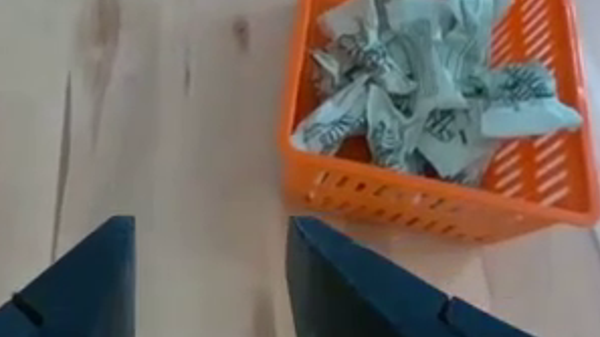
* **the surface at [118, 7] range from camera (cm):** 31.7
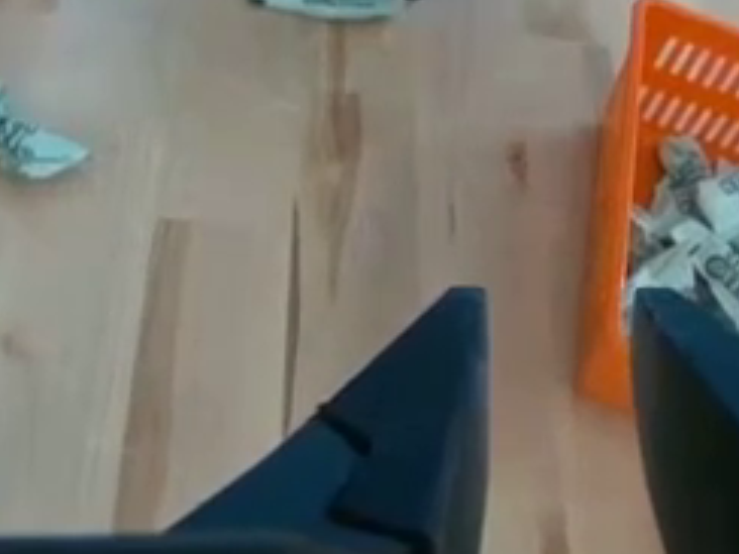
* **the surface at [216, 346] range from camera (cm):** 30.8
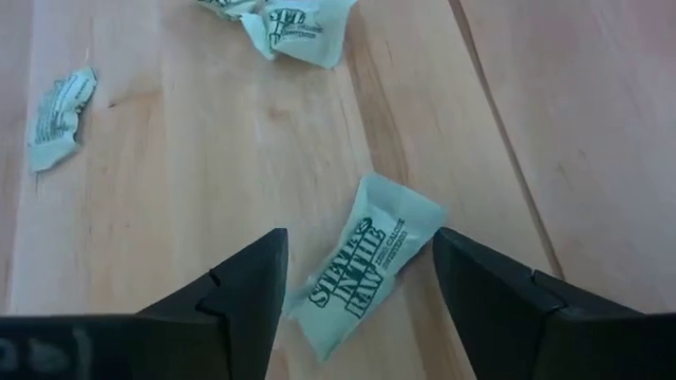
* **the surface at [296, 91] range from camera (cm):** 13.8
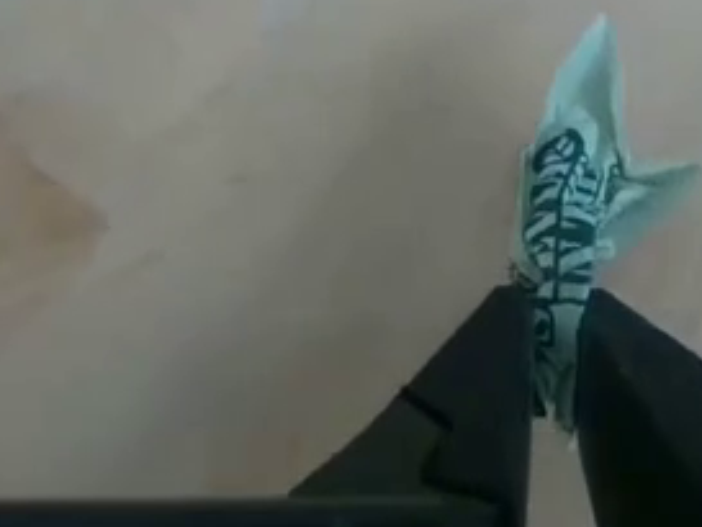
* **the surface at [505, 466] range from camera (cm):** 6.4
